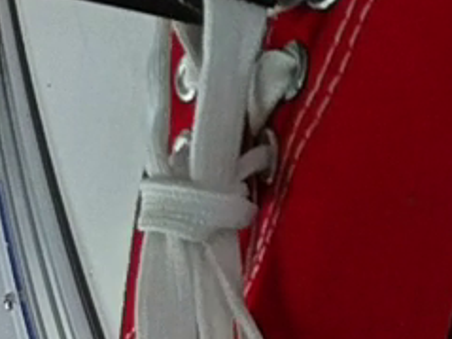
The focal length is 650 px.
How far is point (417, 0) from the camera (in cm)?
9.4
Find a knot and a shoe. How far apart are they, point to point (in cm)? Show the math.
Knot: at (178, 209), depth: about 10.3 cm
Shoe: at (367, 142), depth: about 9.7 cm
Difference in the image plane: about 3.2 cm
Depth difference = 10.3 - 9.7 = 0.6 cm
Distance = sqrt(difference in the image plane^2 + depth difference^2) = sqrt(3.2^2 + 0.6^2) = 3.3 cm
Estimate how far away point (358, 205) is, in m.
0.097
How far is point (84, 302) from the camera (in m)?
0.296
